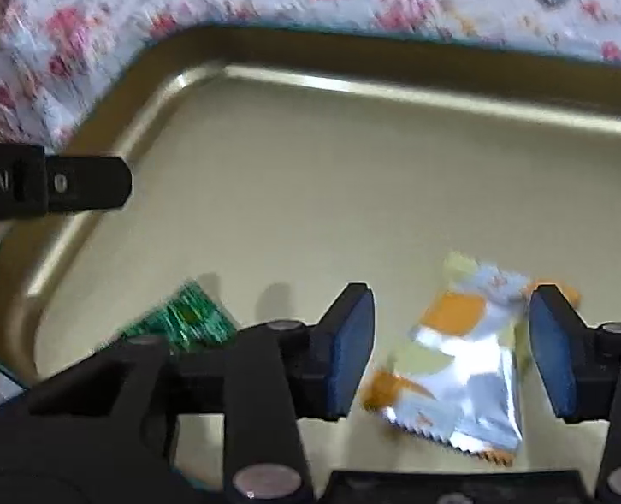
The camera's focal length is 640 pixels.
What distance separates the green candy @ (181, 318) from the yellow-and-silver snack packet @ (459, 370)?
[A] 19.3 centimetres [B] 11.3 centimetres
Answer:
[B] 11.3 centimetres
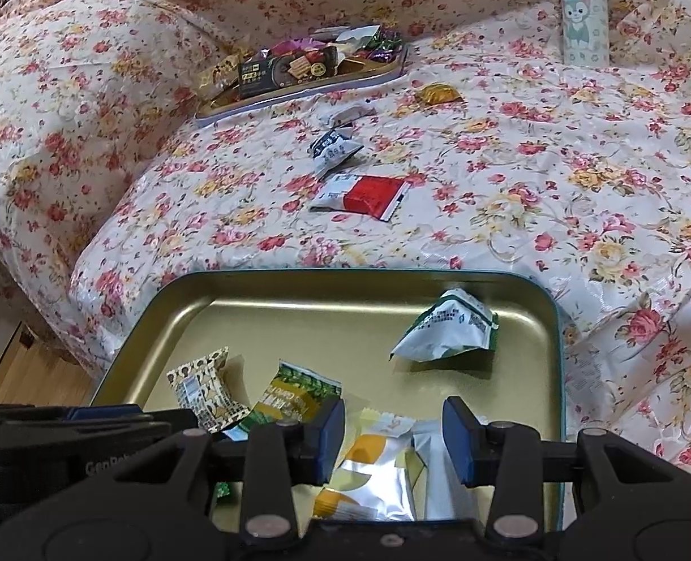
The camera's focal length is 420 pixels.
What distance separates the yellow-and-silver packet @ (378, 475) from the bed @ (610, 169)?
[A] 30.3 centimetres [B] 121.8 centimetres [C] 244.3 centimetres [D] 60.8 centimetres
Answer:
[A] 30.3 centimetres
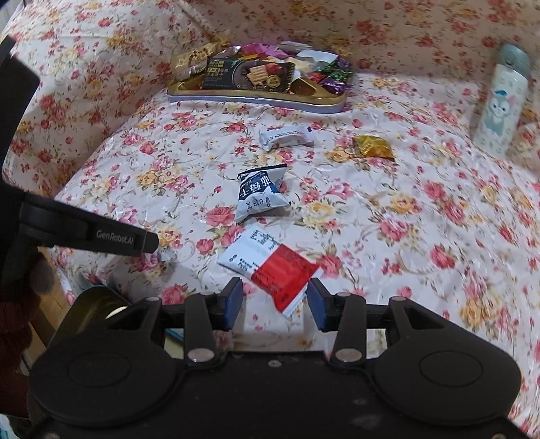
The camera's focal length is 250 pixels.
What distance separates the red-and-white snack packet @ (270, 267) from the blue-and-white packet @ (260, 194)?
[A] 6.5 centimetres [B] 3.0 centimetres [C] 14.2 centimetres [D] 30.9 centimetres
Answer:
[A] 6.5 centimetres
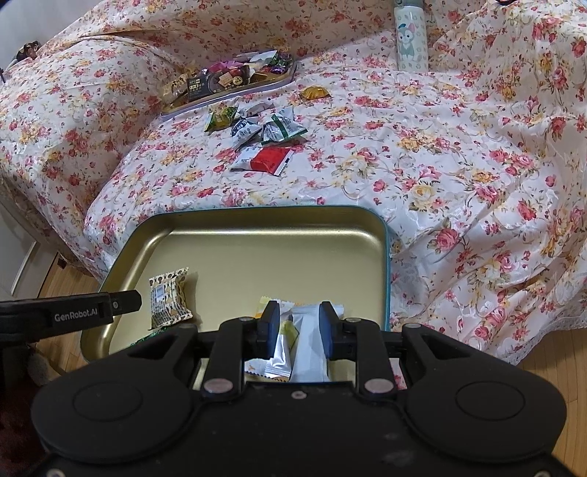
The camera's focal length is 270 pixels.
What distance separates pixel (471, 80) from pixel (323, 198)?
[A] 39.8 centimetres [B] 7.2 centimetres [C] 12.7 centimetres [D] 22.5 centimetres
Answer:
[A] 39.8 centimetres
